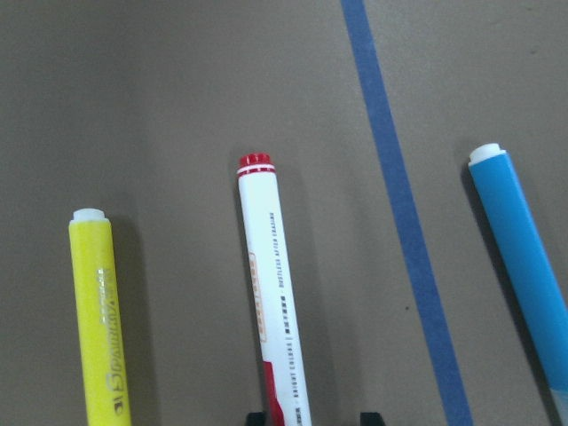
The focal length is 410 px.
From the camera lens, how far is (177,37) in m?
0.185

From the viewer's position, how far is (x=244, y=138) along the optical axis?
0.585ft

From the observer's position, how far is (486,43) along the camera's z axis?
7.16 inches

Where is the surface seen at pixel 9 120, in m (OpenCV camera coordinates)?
(-0.121, -0.042, 0.181)

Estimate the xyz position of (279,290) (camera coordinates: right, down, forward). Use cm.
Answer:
(-0.2, 2.9, 15.8)

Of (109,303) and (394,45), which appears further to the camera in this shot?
(394,45)

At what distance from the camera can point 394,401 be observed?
0.162m

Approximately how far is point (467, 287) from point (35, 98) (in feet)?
0.665

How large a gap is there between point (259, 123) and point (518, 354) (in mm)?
142

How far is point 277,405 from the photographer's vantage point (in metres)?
0.152

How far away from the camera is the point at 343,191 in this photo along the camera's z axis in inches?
6.87

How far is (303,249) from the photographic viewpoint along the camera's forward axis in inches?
6.75

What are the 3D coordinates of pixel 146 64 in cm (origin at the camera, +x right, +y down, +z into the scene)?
(-6.1, -6.7, 18.4)

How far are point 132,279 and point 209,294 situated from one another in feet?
0.106

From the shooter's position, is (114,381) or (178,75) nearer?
(114,381)

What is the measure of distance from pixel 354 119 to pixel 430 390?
0.115 m

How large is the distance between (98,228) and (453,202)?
0.144m

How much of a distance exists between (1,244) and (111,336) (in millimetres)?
66

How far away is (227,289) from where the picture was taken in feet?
0.557

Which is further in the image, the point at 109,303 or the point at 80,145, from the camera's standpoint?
the point at 80,145

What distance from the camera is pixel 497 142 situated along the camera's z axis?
0.176 m
